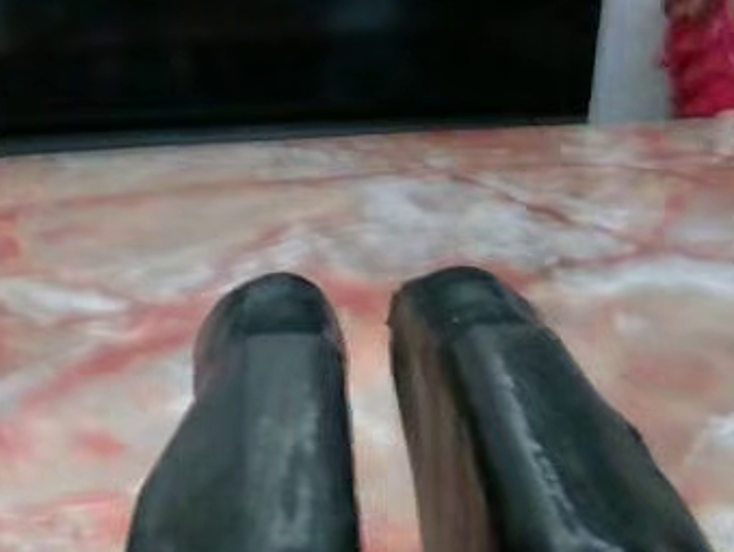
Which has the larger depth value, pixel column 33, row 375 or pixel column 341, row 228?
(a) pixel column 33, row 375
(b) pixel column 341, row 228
(b)
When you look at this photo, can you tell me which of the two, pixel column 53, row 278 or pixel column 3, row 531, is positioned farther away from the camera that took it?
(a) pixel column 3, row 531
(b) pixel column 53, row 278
(b)
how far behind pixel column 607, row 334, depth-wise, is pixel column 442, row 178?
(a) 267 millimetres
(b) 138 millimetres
(a)
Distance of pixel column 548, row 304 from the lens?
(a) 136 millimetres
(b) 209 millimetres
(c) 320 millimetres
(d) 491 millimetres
(d)
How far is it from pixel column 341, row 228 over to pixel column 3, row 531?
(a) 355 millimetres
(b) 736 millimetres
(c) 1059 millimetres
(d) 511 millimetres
(a)
